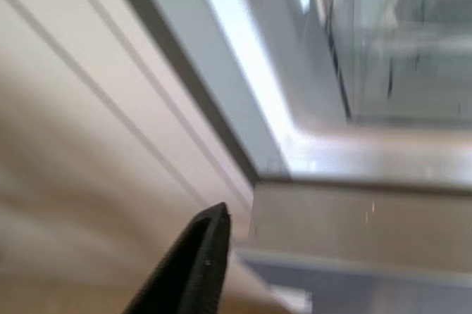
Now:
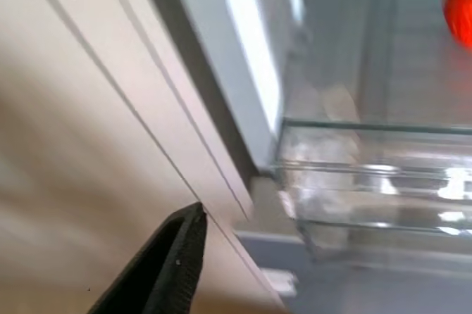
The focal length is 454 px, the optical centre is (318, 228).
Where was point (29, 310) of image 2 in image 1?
[56, 308]
